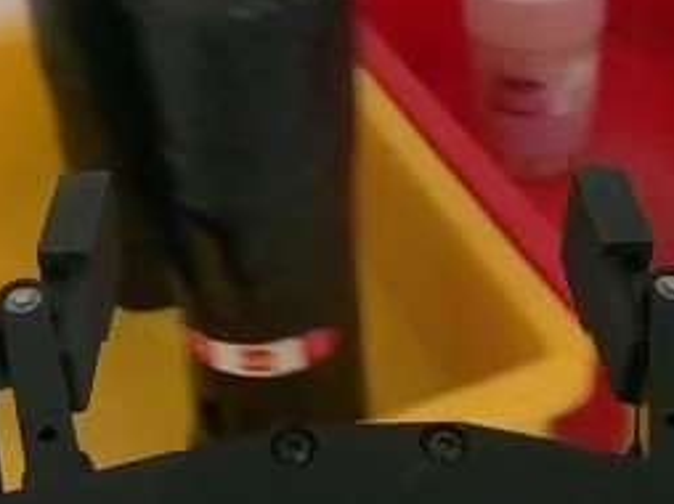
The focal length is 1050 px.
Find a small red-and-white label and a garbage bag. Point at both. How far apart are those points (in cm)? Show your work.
Small red-and-white label: pixel (261, 348), depth: about 24.4 cm
Garbage bag: pixel (242, 139), depth: about 21.2 cm
Gap in the image plane: about 5.0 cm
Depth gap = 24.4 - 21.2 = 3.2 cm
Straight-line distance = sqrt(gap in the image plane^2 + depth gap^2) = sqrt(5.0^2 + 3.2^2) = 5.9 cm
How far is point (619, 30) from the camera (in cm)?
49.1
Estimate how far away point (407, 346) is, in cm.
33.7
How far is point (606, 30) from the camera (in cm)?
48.9
